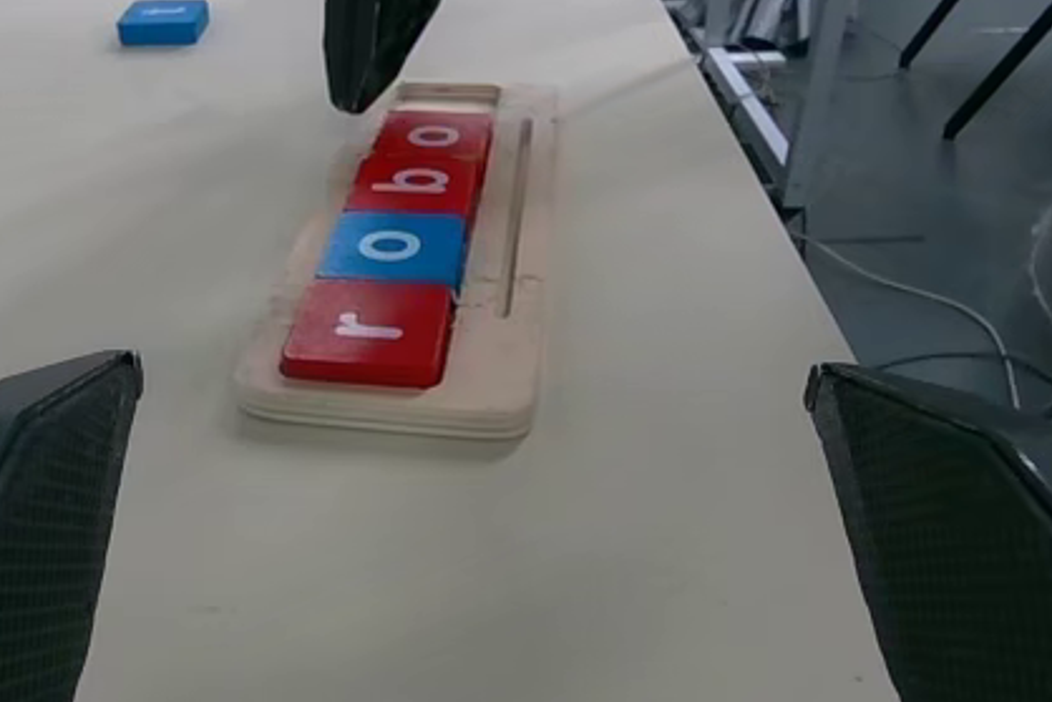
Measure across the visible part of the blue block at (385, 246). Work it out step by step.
True size ≈ 3.1 cm
Edges: (330, 242), (463, 252)
Size in the image = √((463 - 330)² + (252 - 242)²) = 133 px
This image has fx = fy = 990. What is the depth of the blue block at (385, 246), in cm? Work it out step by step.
Depth = focal length × true size / size in the image = 990 × 3.1 / 133 = 23.1 cm
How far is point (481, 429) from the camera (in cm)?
18.2
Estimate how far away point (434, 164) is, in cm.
25.7
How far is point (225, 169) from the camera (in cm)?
28.0
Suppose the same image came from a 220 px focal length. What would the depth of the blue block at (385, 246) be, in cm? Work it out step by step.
Depth = focal length × true size / size in the image = 220 × 3.1 / 133 = 5.1 cm
